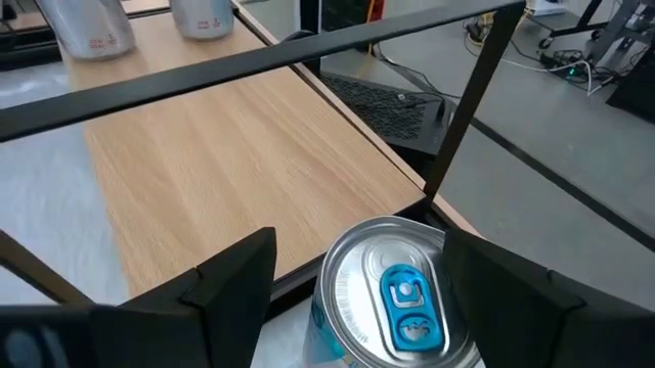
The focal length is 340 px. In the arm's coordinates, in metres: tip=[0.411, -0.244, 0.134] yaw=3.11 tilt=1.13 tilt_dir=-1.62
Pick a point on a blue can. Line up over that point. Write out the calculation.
Blue can: at (394, 296)
Where the gripper would land: (363, 251)
Offset right in the image: about 0.009 m
Offset up in the image: about -0.017 m
Image right, in the arm's axes = (cos(yaw), sin(yaw)) = (cos(3.11), sin(3.11)) = (-1.000, 0.032)
Image up, in the arm's axes = (-sin(yaw), cos(yaw)) = (-0.032, -1.000)
Move = offset right * image right + offset up * image up = 0.009 * (-1.000, 0.032) + (-0.017) * (-0.032, -1.000) = (-0.008, 0.017) m
New position = tip + move = (0.411, -0.244) + (-0.008, 0.017) = (0.403, -0.227) m
Length of the move = sqrt((-0.008)^2 + 0.017^2) = 0.019 m
Lined up already (within 0.02 m)? 0.019 < 0.02, so yes
